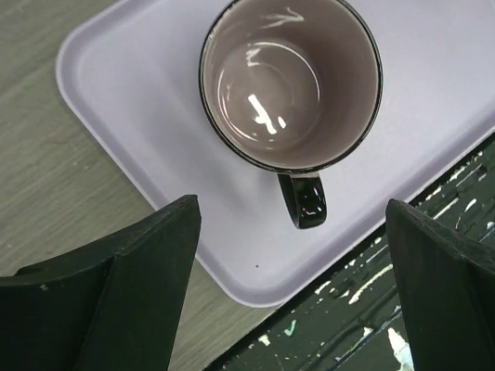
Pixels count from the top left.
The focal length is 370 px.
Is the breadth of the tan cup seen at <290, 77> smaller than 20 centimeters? Yes.
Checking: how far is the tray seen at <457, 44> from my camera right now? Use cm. About 28.5 centimeters.
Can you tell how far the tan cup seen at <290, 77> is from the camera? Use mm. About 250 millimeters.
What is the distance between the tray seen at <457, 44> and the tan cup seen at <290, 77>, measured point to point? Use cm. About 14.0 centimeters.
